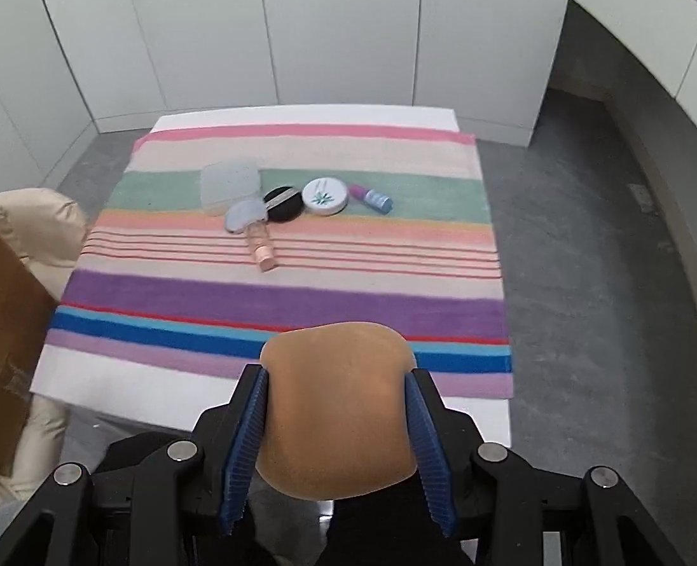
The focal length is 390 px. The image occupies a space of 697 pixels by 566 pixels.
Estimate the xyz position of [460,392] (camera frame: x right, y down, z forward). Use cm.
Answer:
(11.0, 10.7, 36.2)

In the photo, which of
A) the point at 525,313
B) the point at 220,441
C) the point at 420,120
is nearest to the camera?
the point at 220,441

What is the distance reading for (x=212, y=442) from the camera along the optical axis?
7.9cm

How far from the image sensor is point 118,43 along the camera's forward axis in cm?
106.5

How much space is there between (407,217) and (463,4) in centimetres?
86.5

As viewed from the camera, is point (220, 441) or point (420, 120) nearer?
point (220, 441)

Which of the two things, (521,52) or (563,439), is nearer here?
(563,439)

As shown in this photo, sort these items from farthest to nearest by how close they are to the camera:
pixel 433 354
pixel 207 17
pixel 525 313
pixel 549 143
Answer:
pixel 549 143 > pixel 207 17 > pixel 525 313 > pixel 433 354

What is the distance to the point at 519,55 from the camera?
3.240ft

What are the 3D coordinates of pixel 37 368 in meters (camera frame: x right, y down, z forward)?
(-0.387, 0.110, 0.370)

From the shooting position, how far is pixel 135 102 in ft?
4.279

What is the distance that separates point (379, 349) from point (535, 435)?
815mm

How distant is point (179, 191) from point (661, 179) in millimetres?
1597

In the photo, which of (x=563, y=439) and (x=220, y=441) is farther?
(x=563, y=439)

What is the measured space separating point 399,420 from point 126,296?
427mm

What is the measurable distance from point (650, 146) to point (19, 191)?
194.8cm

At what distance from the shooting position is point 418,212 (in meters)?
0.490

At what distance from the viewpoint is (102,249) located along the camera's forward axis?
1.529 ft

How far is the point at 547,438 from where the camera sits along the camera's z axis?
748mm

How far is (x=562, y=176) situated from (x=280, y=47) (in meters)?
1.048

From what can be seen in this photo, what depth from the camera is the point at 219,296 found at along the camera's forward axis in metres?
0.427

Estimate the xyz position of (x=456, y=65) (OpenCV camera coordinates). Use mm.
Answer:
(348, -683, 1070)

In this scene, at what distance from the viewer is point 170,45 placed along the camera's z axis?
1.086 meters
